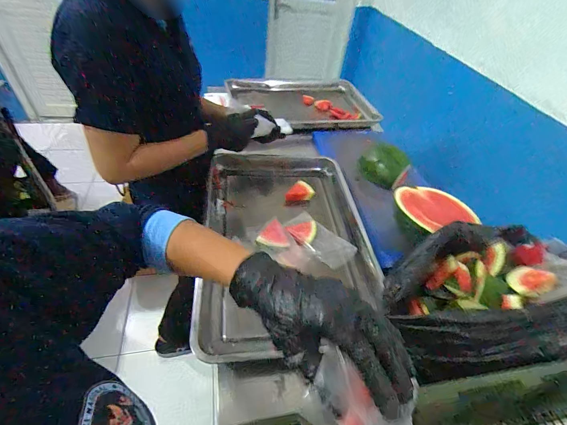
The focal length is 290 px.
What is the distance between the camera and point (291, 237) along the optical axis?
74.2 cm

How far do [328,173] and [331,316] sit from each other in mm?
752

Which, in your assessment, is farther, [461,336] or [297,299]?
[461,336]

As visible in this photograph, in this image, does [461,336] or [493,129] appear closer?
[461,336]

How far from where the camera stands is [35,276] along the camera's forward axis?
0.963 feet

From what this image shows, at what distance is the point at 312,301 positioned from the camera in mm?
250

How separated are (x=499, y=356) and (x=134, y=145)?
74.3cm

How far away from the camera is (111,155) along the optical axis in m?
0.628

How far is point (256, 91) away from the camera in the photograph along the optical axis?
136.4 cm

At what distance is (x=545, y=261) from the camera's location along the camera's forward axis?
52.5 cm

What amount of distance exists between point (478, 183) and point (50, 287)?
1.371 metres

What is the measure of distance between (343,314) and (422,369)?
325 mm

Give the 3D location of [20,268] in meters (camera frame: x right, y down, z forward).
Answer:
(-0.258, 0.055, 0.286)

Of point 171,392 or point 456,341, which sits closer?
point 456,341

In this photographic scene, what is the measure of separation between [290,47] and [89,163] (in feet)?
3.010

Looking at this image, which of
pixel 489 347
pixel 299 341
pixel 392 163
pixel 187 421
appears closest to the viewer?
pixel 299 341

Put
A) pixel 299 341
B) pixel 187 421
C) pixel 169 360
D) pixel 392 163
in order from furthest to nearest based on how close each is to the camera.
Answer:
pixel 169 360 → pixel 187 421 → pixel 392 163 → pixel 299 341

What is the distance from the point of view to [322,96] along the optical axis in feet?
4.465

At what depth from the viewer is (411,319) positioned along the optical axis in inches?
18.44

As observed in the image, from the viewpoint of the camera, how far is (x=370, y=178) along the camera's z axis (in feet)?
3.105

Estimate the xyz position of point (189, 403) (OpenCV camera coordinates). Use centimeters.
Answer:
(-37.5, 76.6, 116.4)

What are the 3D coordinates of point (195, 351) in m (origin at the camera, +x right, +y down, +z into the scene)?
(-0.146, 0.230, 0.482)

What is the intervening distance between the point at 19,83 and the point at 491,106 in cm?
140.4
